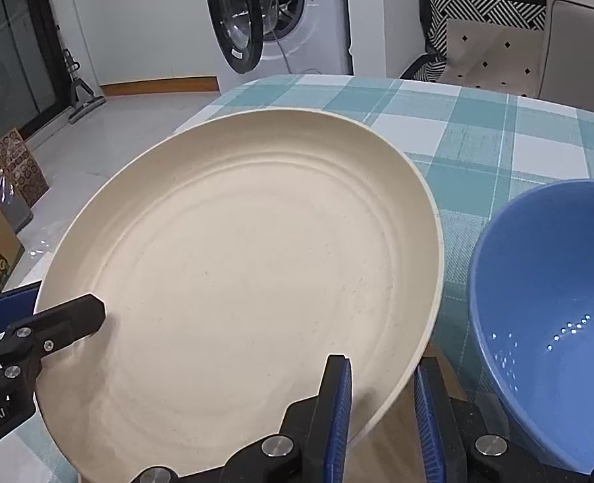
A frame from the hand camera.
Input: What distance is there between point (205, 116) and point (353, 232)? I need it in inches. Digits only.
Output: 16.3
Input: Which one is deeper in the image, point (533, 10) or point (187, 422)?
Output: point (533, 10)
Input: Guess how far point (559, 10) is from the lens. I need it in inches. Digits only.
Output: 26.6
Input: What's the depth of point (353, 232) in this frame? I need it in inches. Digits only.
Output: 6.9
Input: Tell me how far into the scene point (139, 84) sits, measured from the camera. I need it in inches. Digits only.
Output: 83.3
Input: Which of point (205, 116) and point (568, 400) is at the greater distance from the camera?
Output: point (205, 116)
Input: what is distance between point (568, 400) and point (533, 10)
I need it in inches. Digits only.
Output: 67.0
